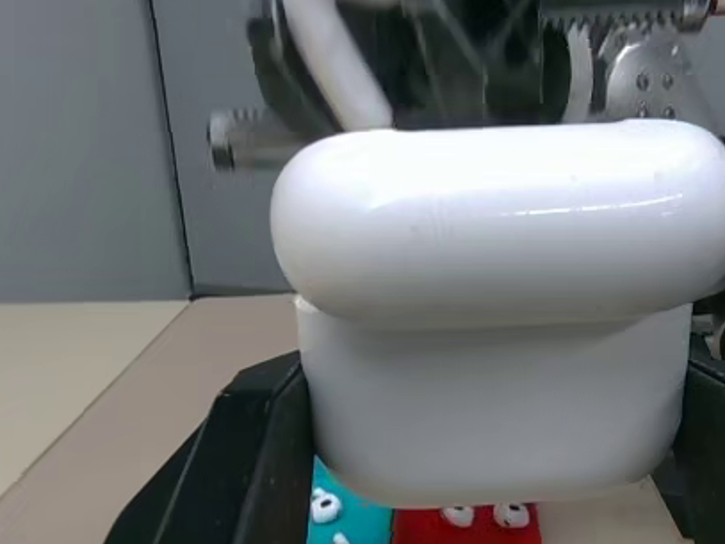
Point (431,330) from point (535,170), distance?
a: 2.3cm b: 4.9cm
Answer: a
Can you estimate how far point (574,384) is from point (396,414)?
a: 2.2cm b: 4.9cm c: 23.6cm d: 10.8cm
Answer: a
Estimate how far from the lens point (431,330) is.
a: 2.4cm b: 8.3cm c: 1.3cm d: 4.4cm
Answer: b
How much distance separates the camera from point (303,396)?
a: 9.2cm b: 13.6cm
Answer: a
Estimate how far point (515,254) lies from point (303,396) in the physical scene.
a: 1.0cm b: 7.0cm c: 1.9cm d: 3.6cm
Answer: d
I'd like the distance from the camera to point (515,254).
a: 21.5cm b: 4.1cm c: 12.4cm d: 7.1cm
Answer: d
